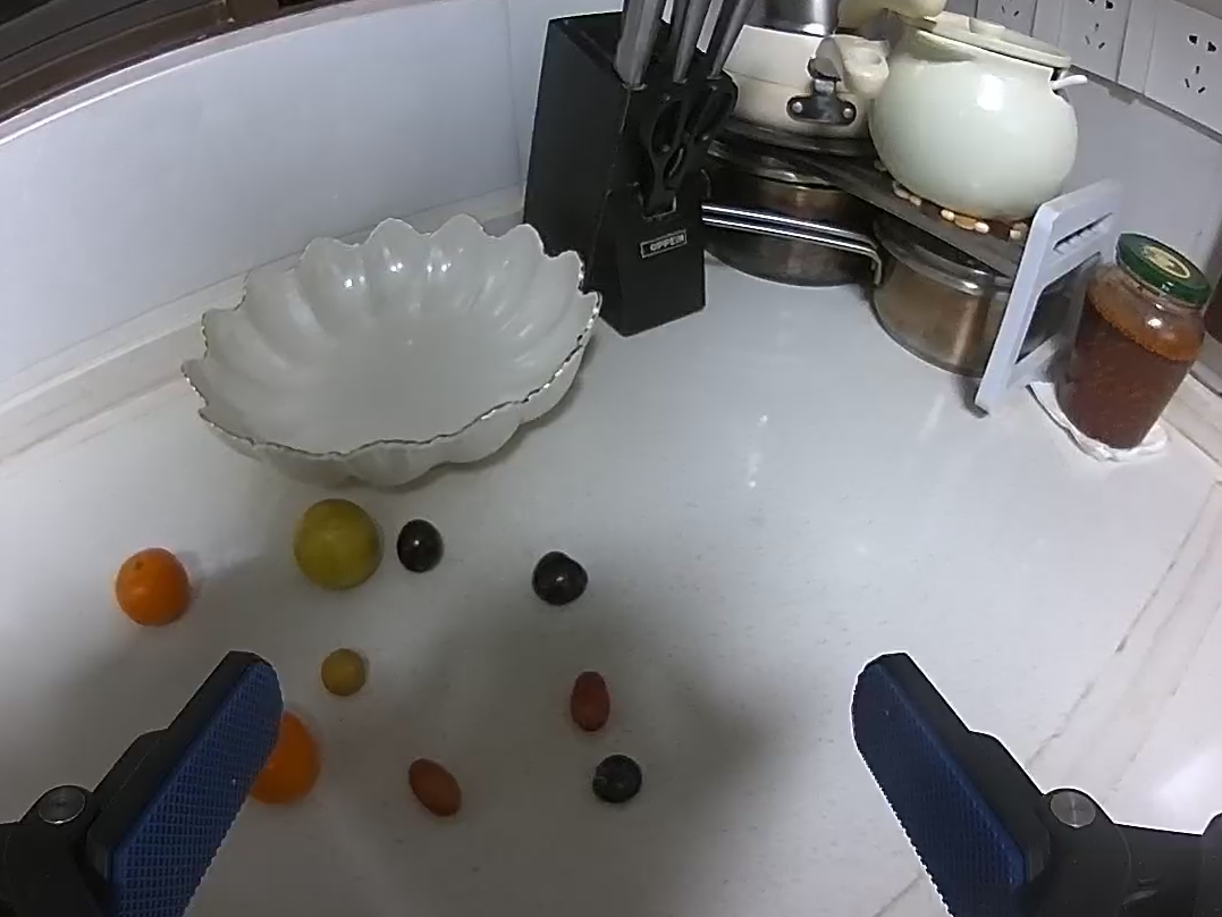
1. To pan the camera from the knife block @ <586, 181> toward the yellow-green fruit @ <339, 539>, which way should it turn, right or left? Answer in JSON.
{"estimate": "left"}
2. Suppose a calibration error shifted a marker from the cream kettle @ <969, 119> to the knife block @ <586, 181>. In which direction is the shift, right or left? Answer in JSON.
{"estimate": "left"}
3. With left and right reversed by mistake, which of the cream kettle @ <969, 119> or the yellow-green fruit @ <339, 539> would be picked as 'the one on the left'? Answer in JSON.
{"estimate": "the cream kettle"}
